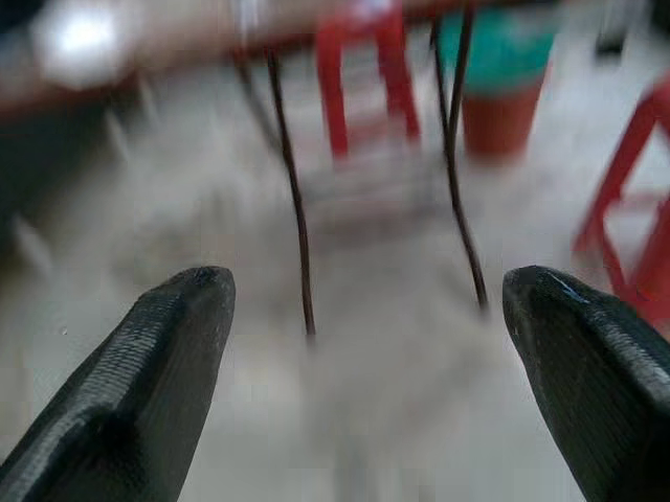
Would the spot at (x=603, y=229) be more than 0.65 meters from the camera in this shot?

Yes

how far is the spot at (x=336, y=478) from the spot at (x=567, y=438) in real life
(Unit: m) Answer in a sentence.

They're about 0.912 meters apart.

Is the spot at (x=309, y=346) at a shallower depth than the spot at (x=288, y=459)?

No

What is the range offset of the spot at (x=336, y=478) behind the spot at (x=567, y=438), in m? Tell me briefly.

By about 0.799 meters.

